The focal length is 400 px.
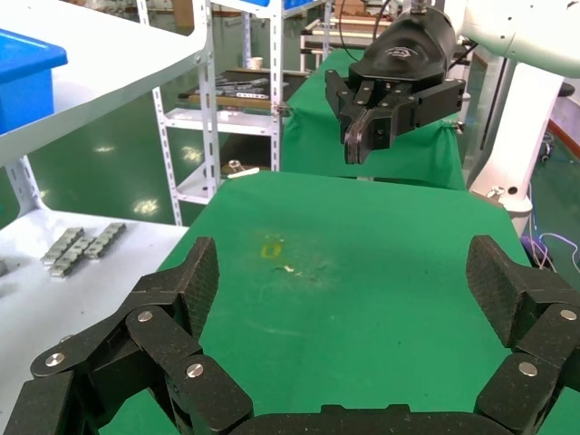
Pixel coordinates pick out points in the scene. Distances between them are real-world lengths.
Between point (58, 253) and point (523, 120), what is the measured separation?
1.755 metres

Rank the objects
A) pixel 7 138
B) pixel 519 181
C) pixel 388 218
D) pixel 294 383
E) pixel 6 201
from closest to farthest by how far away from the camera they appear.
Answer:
pixel 7 138, pixel 294 383, pixel 388 218, pixel 519 181, pixel 6 201

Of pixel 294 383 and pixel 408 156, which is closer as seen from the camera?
pixel 294 383

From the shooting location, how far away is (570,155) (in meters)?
3.203

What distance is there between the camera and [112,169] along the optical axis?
2.681 meters

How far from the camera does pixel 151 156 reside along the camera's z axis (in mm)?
2848

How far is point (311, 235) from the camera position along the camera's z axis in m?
0.693

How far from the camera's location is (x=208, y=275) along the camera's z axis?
145 millimetres

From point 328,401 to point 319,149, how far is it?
3.647 feet

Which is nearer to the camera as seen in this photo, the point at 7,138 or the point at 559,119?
the point at 7,138

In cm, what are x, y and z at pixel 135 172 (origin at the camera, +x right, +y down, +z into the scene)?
(-101.2, -29.4, 265.7)

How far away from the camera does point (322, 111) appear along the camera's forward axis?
1.369 m

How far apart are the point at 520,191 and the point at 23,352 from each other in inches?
75.50

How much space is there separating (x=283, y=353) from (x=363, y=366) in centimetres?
10.0

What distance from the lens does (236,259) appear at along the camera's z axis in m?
0.634

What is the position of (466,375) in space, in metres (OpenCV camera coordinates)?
(0.215, 0.193, 0.463)

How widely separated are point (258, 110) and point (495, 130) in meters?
1.034

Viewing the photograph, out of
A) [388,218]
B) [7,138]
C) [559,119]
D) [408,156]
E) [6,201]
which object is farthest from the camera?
[559,119]

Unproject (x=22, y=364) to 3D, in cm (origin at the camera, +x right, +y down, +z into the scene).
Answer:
(-38.6, 21.3, 58.6)

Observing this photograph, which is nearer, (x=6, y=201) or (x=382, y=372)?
(x=382, y=372)

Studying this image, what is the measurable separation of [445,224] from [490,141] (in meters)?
1.213

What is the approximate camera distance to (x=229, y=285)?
0.584 meters

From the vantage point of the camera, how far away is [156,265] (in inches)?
30.92
